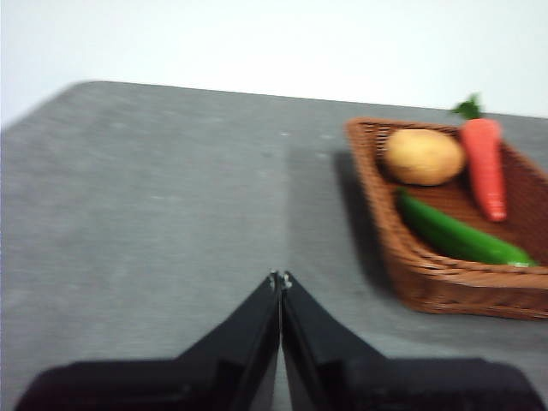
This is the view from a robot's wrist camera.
<question>Would turning the camera to the left make the red-orange carrot drift toward the edge of the frame?</question>
<answer>yes</answer>
<question>If you read the image row by row starting at the top edge, which of the dark-green pepper at pixel (458, 234) or the yellow-brown potato comes up first?</question>
<answer>the yellow-brown potato</answer>
